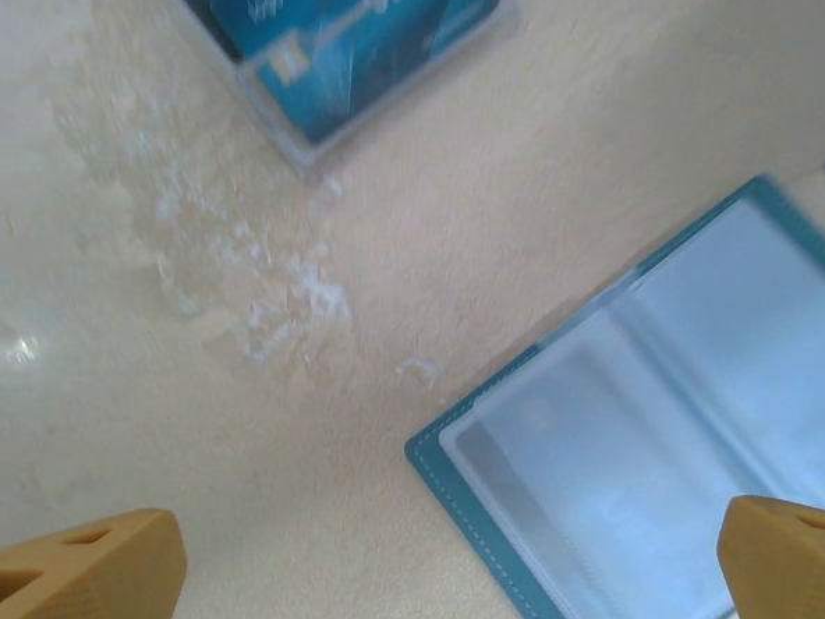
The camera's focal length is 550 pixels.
From the tips of the fingers, how far forward along the approach axis is the blue credit card at (336,52)? Tell me briefly. -> Roughly 13.6 centimetres.
Measure how far the blue credit card at (336,52) sits above or below the gripper's centerline in the wrist view. Tell me briefly. -> That's 7.5 centimetres up, gripper frame.
Compute the lateral displacement of the blue credit card at (336,52) from the center of the fingertips. Tell me briefly. -> Just about 3.7 centimetres left.
